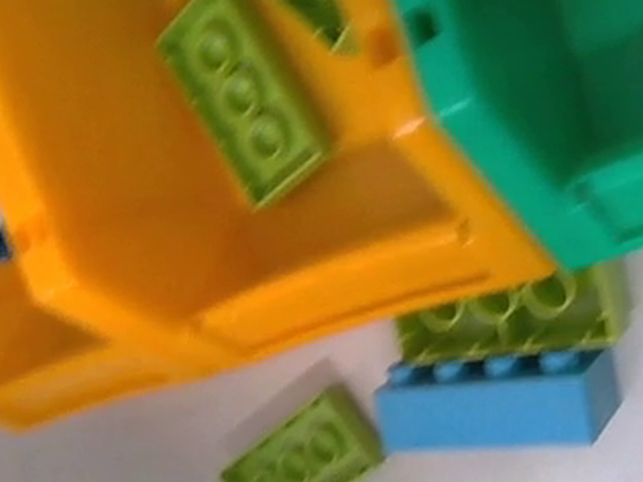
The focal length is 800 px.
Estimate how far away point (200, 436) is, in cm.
31.8
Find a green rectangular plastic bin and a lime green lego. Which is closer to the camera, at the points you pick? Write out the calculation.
Green rectangular plastic bin: pixel (605, 157), depth ≈ 17.4 cm
Lime green lego: pixel (265, 127), depth ≈ 24.9 cm
Depths: 17.4 < 24.9
Closer to the camera: green rectangular plastic bin
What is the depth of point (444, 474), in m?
0.269
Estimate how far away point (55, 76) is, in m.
0.221
